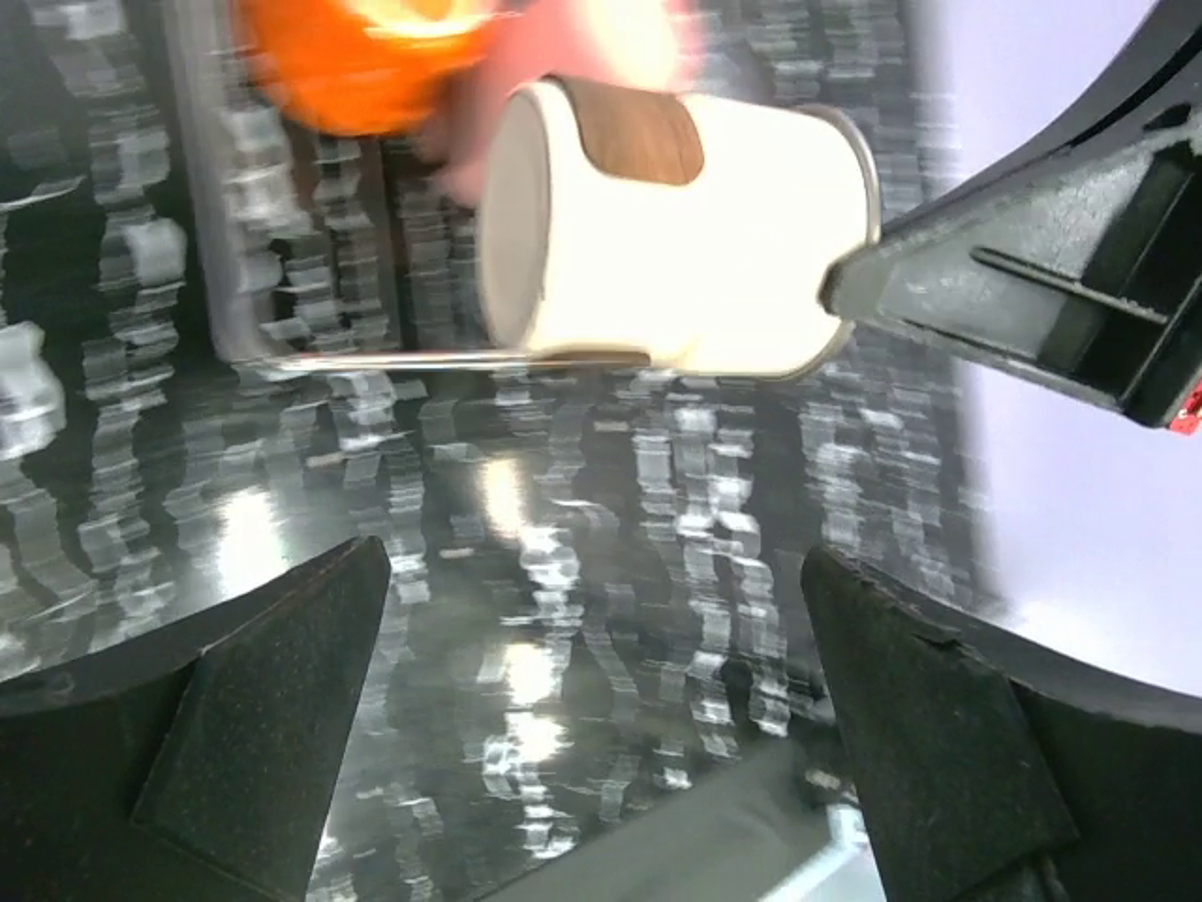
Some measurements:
[request] Suppose a cable pulls the orange mug at (352, 66) and the beige cup at (669, 230) toward the lens at the same speed. Does the beige cup at (669, 230) arrive first?
[reply] yes
[request] If a robot correctly reported which side of the orange mug at (352, 66) the beige cup at (669, 230) is on, what did it report, left or right?
[reply] right
[request] In a swap of the beige cup at (669, 230) and the orange mug at (352, 66), is the beige cup at (669, 230)'s trip across the image toward the left or right?
[reply] left
